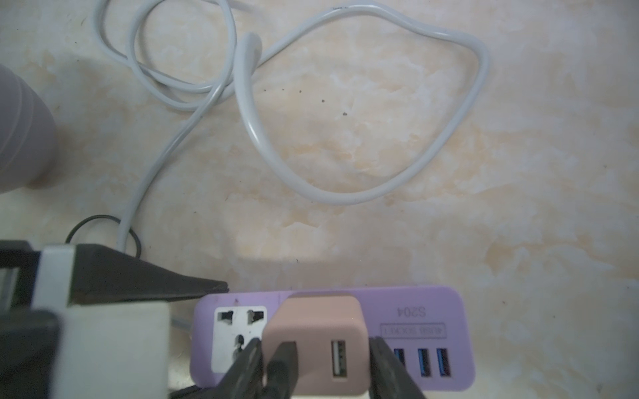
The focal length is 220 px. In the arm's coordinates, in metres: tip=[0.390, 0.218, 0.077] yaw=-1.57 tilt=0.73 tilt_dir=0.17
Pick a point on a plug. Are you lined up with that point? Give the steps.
Plug: pixel (321, 318)
Going straight down, the gripper lands at: (317, 336)
Error right in the image ≈ 0.004 m
Error up in the image ≈ 0.009 m
Image right, in the arm's axes = (cos(yaw), sin(yaw)) = (cos(-1.57), sin(-1.57)) = (0.001, -1.000)
Image up, in the arm's axes = (-sin(yaw), cos(yaw)) = (1.000, 0.001)
Move = error right · image right + error up · image up = 0.004 · (0.001, -1.000) + 0.009 · (1.000, 0.001) = (0.009, -0.004) m
New position = tip + move = (0.390, 0.218) + (0.009, -0.004) = (0.399, 0.214) m
Length of the move = √(0.009² + (-0.004)²) = 0.010 m
Lined up (within 0.02 m)? 0.010 < 0.02, so yes
